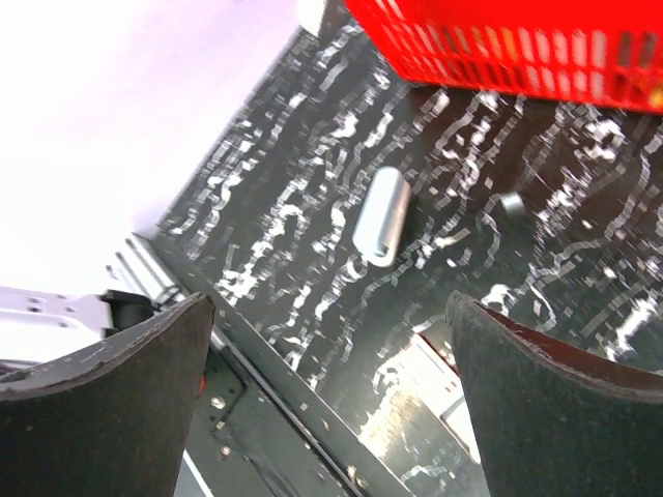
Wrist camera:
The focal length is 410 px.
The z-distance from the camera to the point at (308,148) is 0.583 m.
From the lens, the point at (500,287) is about 0.384 m away.
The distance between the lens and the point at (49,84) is 0.548 m.
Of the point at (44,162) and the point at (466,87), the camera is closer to the point at (466,87).
